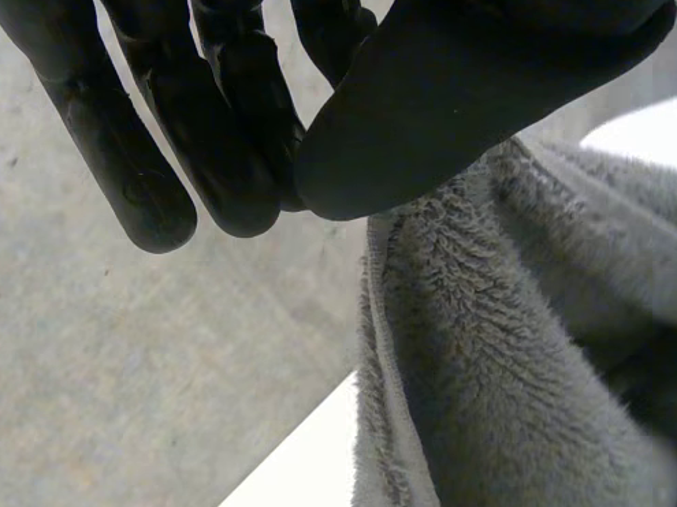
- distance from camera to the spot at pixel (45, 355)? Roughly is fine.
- 61 cm
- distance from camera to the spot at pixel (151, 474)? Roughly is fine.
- 65 cm
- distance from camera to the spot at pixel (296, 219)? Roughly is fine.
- 74 cm
